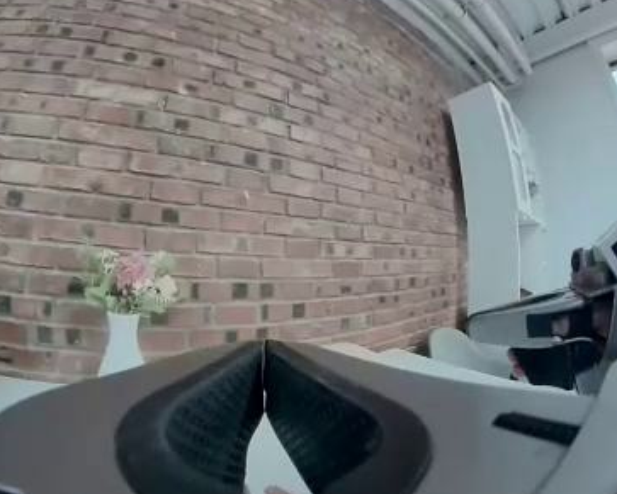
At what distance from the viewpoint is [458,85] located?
168.1 centimetres

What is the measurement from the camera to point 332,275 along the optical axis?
832 mm

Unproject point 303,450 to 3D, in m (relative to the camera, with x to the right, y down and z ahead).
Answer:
(0.001, 0.071, 0.079)

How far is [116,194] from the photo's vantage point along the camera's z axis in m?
0.48

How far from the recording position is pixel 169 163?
55.1 cm

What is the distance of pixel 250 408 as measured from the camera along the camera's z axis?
91 millimetres

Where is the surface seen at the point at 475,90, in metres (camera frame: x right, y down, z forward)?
(0.974, -0.841, 1.207)

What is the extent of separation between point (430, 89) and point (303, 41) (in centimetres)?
97.1

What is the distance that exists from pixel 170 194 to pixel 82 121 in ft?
0.97

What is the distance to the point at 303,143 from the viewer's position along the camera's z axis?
0.79 meters

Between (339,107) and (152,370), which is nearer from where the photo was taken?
(152,370)

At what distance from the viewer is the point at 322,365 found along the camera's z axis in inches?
3.30

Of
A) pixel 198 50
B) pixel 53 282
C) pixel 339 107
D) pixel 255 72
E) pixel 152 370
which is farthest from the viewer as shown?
pixel 339 107

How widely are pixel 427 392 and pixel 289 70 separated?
0.97 meters

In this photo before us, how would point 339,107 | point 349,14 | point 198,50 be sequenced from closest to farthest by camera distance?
1. point 198,50
2. point 339,107
3. point 349,14

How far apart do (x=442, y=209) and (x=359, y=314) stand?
0.77 meters

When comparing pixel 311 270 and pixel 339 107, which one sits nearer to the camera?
pixel 311 270

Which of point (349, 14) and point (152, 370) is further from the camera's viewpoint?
point (349, 14)

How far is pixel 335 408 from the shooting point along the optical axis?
0.07 metres

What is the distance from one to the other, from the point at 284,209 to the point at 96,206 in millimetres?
499

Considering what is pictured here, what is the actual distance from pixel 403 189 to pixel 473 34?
156.8cm

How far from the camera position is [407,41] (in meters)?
1.31

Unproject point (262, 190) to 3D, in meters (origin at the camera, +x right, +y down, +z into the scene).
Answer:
(-0.127, -0.158, 0.700)
